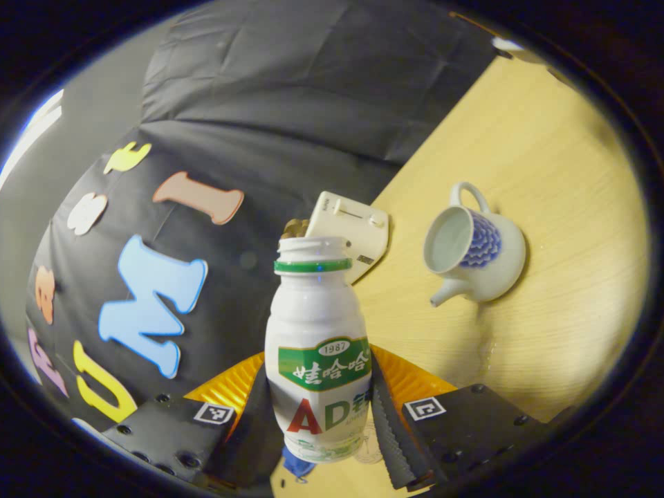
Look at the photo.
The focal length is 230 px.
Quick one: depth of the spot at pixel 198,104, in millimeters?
608 millimeters
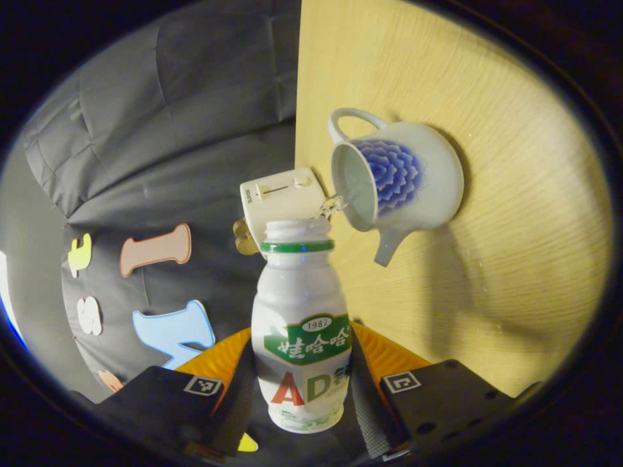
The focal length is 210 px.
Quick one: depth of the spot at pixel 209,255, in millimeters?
542 millimeters
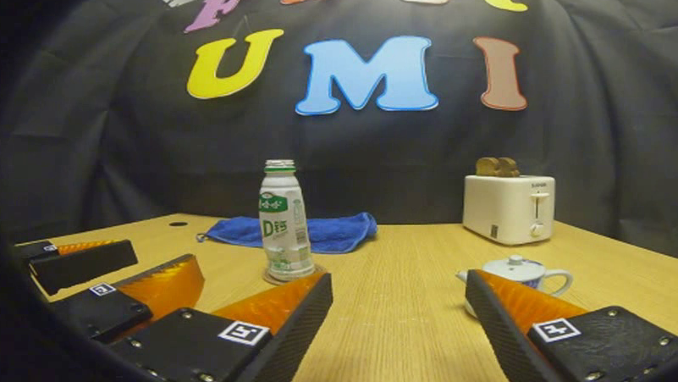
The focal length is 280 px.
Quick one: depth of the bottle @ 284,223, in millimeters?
323 millimeters
